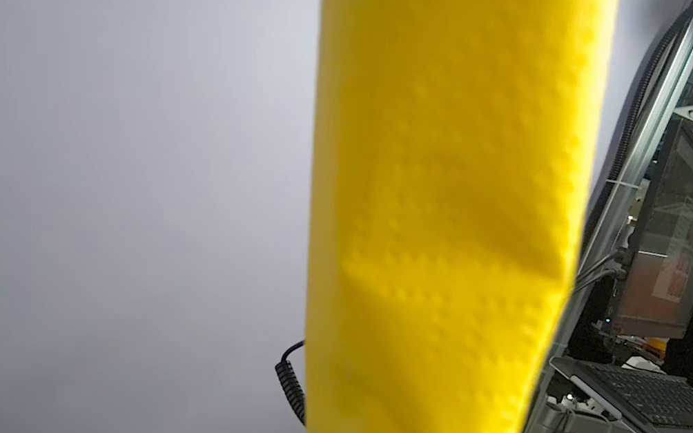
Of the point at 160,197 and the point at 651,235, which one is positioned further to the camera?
the point at 160,197

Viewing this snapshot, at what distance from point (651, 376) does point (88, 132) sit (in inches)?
36.23

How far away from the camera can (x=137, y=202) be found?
0.651 meters

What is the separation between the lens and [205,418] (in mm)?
684

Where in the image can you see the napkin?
(444, 237)

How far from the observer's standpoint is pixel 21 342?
0.655 m

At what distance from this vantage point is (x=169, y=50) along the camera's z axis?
2.093 feet

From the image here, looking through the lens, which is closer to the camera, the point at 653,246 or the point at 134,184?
the point at 653,246

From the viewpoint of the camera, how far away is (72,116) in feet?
2.085

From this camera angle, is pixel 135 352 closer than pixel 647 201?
No

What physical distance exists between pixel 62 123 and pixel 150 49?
5.99 inches

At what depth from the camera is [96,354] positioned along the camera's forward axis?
66.4 centimetres

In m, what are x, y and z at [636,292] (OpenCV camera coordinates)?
(0.344, 0.088, 0.564)

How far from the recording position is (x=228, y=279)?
26.40 inches

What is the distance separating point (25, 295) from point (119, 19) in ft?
1.265

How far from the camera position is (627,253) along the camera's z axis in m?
0.531

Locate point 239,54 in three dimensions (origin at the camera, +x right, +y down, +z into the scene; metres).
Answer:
(-0.144, -0.196, 0.646)

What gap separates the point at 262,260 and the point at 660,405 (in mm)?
600
